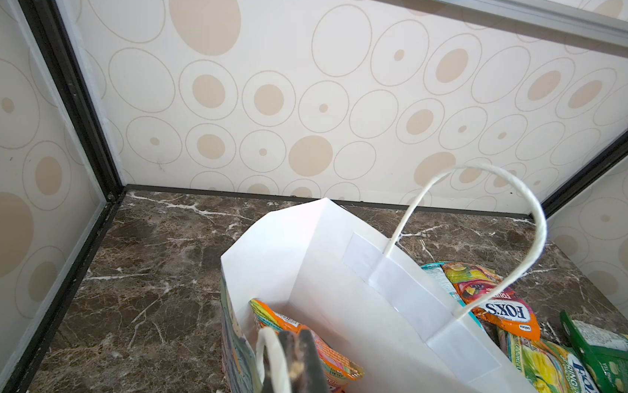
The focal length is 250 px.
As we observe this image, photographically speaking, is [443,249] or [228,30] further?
[443,249]

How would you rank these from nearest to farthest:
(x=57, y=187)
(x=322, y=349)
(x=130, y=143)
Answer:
(x=322, y=349) < (x=57, y=187) < (x=130, y=143)

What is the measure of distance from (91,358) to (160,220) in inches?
9.17

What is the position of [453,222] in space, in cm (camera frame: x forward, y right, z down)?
(70.6, 37.2, 6.8)

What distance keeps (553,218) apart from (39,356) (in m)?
1.225

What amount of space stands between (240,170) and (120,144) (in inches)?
9.63

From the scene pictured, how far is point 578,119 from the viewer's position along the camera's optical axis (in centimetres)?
63.8

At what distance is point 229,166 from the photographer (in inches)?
22.18

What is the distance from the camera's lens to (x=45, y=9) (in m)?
0.311

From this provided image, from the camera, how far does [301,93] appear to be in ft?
1.601

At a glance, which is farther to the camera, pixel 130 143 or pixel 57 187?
pixel 130 143

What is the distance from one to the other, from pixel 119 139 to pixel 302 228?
46.6cm

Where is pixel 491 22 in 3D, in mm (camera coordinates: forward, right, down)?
(462, 302, -279)

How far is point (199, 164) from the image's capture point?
54.5cm

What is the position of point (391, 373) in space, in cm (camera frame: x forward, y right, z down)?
(25.1, 7.6, 16.4)

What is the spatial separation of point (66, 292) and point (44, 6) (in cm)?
40.2

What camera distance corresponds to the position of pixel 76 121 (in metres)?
0.405

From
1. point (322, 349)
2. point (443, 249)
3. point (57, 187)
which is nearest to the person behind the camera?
point (322, 349)

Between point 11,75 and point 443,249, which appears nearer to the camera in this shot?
point 11,75

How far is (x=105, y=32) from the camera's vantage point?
0.365 metres

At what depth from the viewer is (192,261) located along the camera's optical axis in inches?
17.24

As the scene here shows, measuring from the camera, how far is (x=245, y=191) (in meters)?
0.615

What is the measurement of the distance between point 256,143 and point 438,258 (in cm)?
48.1
